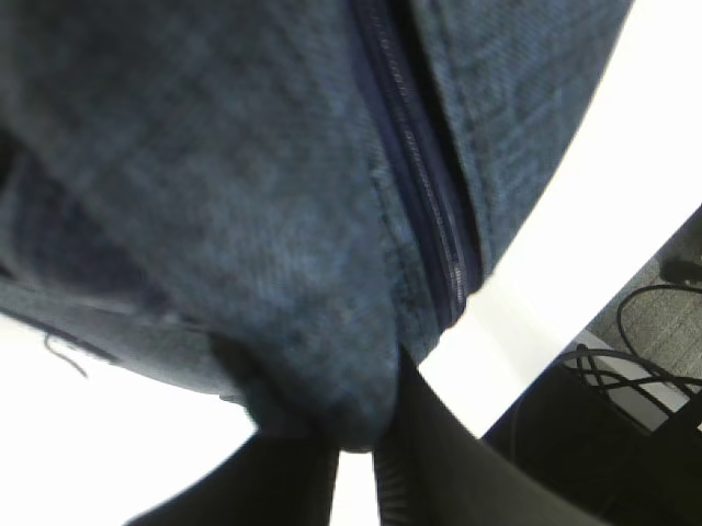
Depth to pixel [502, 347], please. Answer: 24.7 cm
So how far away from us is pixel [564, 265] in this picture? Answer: 25.4 cm
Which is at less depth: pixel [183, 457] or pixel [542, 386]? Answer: pixel [183, 457]
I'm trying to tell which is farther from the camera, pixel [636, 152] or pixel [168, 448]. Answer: pixel [636, 152]
